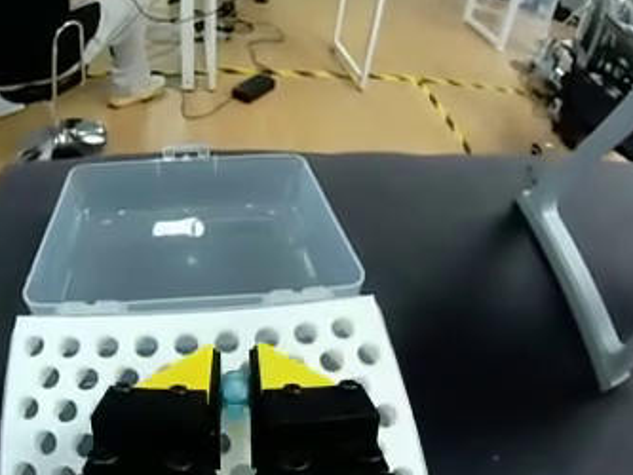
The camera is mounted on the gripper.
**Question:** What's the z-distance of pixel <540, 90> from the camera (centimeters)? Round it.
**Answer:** 236

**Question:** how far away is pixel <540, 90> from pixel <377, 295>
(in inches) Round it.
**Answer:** 111

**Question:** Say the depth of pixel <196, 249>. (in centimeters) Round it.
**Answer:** 21

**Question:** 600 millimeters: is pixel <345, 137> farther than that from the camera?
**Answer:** yes

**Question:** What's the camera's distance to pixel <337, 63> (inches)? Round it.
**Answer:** 78

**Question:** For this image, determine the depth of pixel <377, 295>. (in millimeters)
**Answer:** 227

